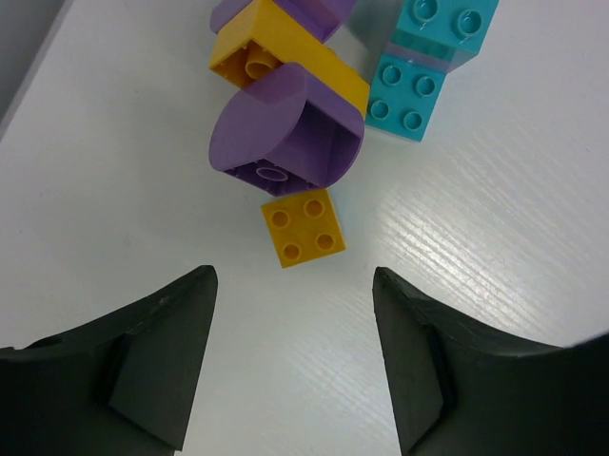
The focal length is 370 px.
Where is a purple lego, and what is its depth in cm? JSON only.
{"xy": [286, 137], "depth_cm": 12.3}
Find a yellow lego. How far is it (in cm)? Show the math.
Position in the image: (301, 220)
Endpoints: (272, 238), (336, 217)
Span in the image = √((336 - 272)² + (238 - 217)²) = 67 px
True span ≈ 3.1 cm
Depth = focal length · true span / span in the image = 370 · 3.1 / 67 = 17.1 cm
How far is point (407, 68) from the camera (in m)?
0.168
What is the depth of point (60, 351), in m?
0.066
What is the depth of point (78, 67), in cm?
20.0
